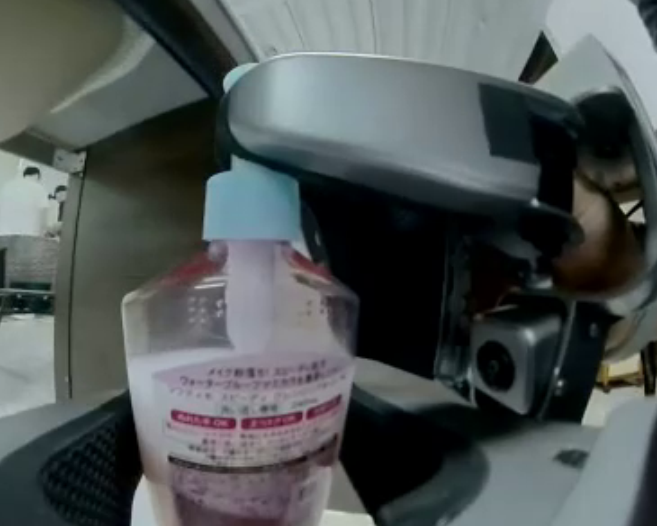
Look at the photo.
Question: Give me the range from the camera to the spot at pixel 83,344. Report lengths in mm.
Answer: 335 mm

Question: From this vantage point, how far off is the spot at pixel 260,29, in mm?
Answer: 2189 mm

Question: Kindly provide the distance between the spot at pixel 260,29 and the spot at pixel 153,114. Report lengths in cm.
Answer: 278.4 cm

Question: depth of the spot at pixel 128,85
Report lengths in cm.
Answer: 27.1 cm

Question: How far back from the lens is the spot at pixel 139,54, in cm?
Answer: 22.3 cm

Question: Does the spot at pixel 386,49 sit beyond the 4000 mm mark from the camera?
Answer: no

